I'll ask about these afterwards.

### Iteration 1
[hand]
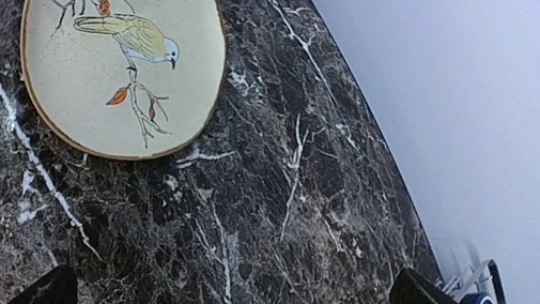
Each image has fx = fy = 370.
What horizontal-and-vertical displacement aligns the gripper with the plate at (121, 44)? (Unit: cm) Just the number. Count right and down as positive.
(-9.5, -0.8)
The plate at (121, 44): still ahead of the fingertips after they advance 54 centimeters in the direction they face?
no

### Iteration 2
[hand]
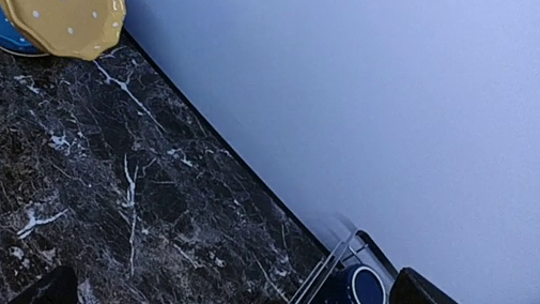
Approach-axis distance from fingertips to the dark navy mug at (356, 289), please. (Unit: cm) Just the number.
20.4
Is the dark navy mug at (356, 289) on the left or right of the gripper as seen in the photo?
right
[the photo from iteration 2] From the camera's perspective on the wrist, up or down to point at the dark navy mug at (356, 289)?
down
